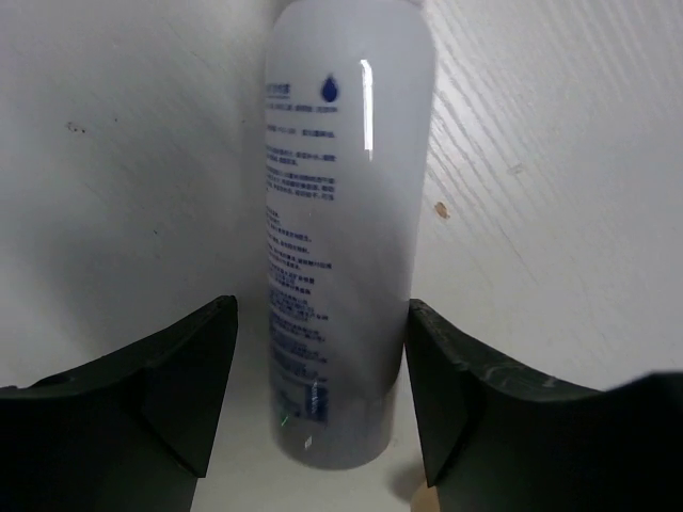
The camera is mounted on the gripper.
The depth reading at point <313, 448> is 13.1 cm.
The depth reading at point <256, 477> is 18.4 cm.
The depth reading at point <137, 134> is 12.9 cm.
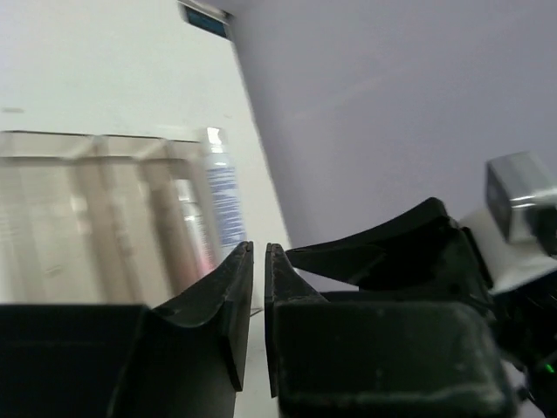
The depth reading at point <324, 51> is 59.9 cm.
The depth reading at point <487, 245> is 22.0 cm.
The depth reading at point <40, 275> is 30.4 cm.
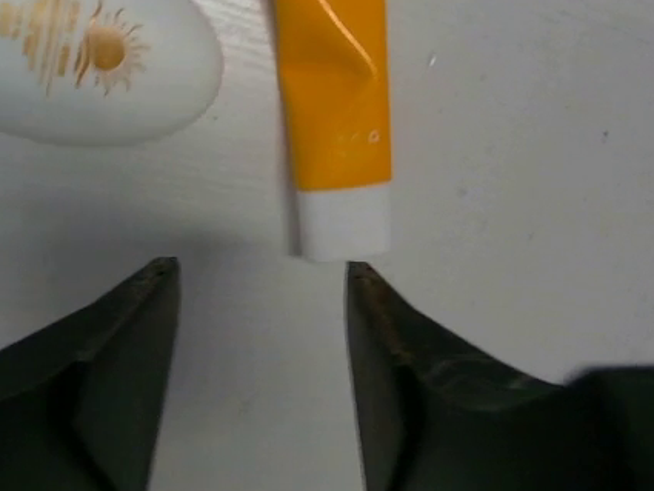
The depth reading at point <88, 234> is 20.0 cm.
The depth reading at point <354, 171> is 20.4 cm.
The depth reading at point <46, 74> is 16.0 cm.
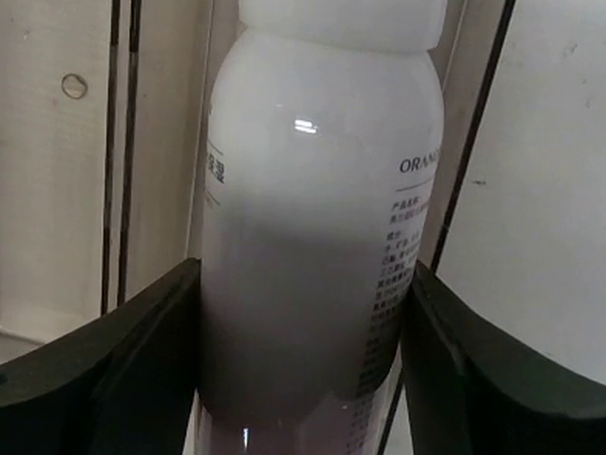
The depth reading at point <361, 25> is 9.2 cm.
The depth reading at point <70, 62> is 19.4 cm.
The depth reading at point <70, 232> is 22.2 cm.
